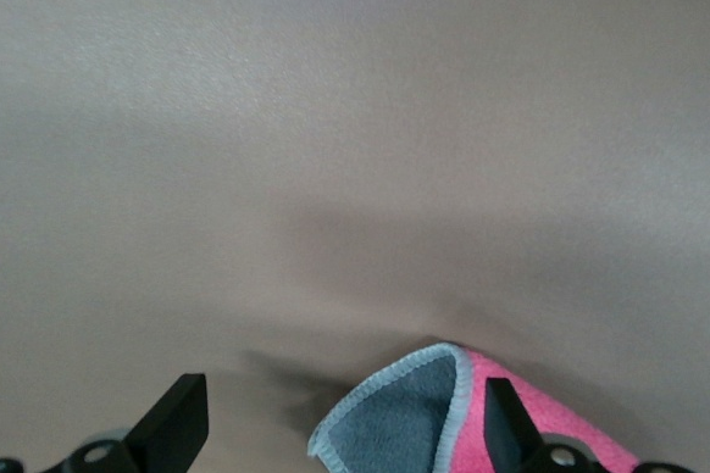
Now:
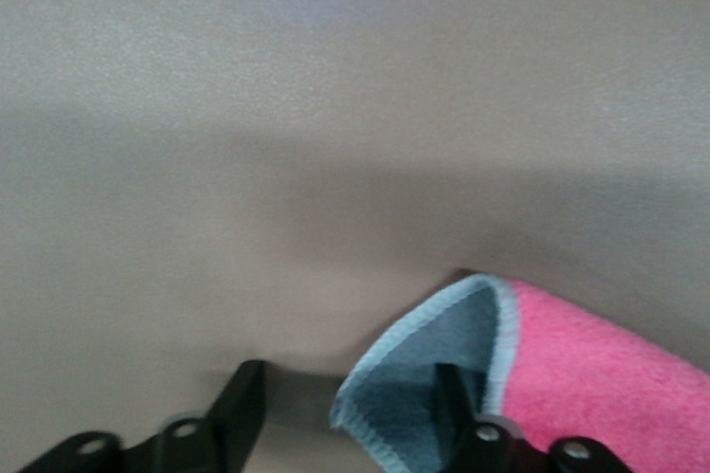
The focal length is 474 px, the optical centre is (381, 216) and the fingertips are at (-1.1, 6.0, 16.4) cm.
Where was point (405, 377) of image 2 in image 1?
[375, 421]
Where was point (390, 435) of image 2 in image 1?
[357, 470]
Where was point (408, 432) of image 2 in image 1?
[371, 468]
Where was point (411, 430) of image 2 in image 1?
[375, 468]
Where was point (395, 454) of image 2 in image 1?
out of view
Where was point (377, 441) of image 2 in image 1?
out of view
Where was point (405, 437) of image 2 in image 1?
[369, 472]
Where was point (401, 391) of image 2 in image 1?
[371, 433]
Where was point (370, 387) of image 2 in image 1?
[345, 426]
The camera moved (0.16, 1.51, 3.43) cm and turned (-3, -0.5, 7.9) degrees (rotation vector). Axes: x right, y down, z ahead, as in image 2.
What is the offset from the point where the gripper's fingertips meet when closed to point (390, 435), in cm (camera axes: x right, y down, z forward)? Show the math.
Same point in image 1: (357, 470)
Lens distortion: small
With the camera's turn undone = (357, 470) rotated by (3, 0.5, -7.9) degrees = (394, 440)
Shift in y = 440 - 435 = 5 px, too small to triangulate
Depth by eye ≈ 14.6 cm
Right of the camera = (x - centre x) · depth / focal length = (390 - 381) · 14.6 / 474 = 0.3 cm
Down from the camera = (y - centre y) · depth / focal length = (435 - 216) · 14.6 / 474 = 6.7 cm
From the fingertips = (right, down, depth) - fingertips = (0.3, 6.7, 14.6) - (-1.1, 6.0, 16.4) = (1.4, 0.7, -1.8) cm
Is that point where the fingertips would close? yes
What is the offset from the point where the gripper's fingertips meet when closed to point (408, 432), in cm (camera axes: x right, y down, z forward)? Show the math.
Same point in image 1: (371, 468)
Lens distortion: small
With the camera's turn undone = (371, 468) rotated by (3, 0.5, -7.9) degrees = (407, 436)
Shift in y = 436 - 432 = 4 px, too small to triangulate
Depth by eye ≈ 14.6 cm
Right of the camera = (x - centre x) · depth / focal length = (408 - 381) · 14.6 / 474 = 0.8 cm
Down from the camera = (y - centre y) · depth / focal length = (432 - 216) · 14.6 / 474 = 6.7 cm
From the fingertips = (right, down, depth) - fingertips = (0.8, 6.7, 14.6) - (-1.1, 6.0, 16.4) = (1.9, 0.7, -1.8) cm
Is that point where the fingertips would close? yes
